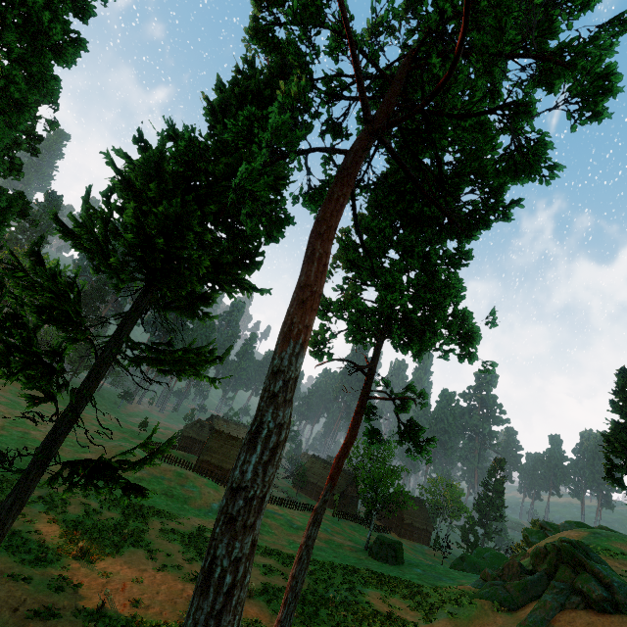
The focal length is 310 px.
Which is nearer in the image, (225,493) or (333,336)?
(225,493)

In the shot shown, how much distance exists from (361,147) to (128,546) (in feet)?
95.4

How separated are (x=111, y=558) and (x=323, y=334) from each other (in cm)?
2002

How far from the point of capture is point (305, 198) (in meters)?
14.5

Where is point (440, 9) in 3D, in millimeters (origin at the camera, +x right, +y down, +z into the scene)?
(4872, -11682, 12039)

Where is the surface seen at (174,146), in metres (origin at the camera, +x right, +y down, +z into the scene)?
(-7.51, -9.05, 16.98)

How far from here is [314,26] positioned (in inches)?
524

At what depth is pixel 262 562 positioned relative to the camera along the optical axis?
26.8m

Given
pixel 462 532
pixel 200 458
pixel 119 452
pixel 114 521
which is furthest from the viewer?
pixel 462 532

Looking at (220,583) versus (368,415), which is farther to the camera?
(368,415)

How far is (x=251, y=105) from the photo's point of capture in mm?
17875

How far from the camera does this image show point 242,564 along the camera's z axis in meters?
5.91

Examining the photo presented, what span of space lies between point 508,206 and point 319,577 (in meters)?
31.0

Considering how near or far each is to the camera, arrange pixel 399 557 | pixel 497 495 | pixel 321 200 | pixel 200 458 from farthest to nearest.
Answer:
pixel 497 495 > pixel 200 458 > pixel 399 557 > pixel 321 200

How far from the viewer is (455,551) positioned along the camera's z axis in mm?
77375

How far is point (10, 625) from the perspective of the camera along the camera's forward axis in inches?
498

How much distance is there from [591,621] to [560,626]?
1556 mm

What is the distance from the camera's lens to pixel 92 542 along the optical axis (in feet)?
69.3

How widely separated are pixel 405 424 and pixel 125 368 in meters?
16.9

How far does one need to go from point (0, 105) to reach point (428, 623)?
35142 millimetres

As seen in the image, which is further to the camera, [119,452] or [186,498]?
[119,452]

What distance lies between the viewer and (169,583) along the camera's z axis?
19.2 metres

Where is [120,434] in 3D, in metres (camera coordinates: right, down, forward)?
(-35.08, 22.05, 57.12)
